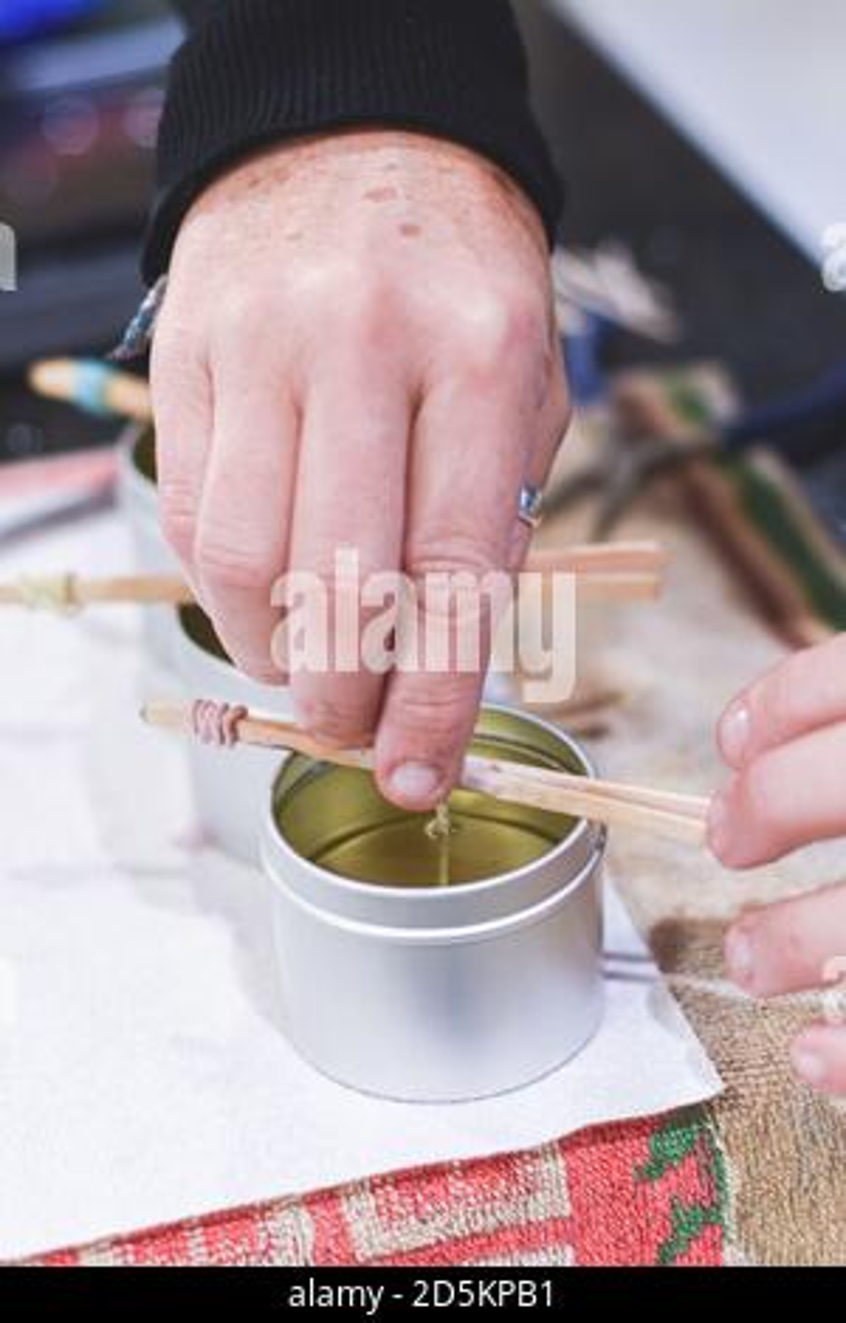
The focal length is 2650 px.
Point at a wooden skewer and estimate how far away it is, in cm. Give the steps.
Location: (486, 779)
Endpoints: (142, 712), (706, 819)
Apparent size = √((706 - 142)² + (819 - 712)²) = 574 px
Actual size ≈ 13.0 cm
Distance from the camera = focal length × actual size / apparent size = 2650 × 13.0 / 574 = 60.0 cm
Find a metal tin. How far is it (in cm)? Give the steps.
Location: (435, 943)
Endpoints: (269, 811), (587, 1039)
Apparent size = √((587 - 269)² + (1039 - 811)²) = 391 px
Actual size ≈ 8.9 cm
Distance from the camera = focal length × actual size / apparent size = 2650 × 8.9 / 391 = 60.3 cm
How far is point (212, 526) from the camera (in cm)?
54.9
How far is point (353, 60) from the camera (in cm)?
63.3
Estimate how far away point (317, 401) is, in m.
0.546
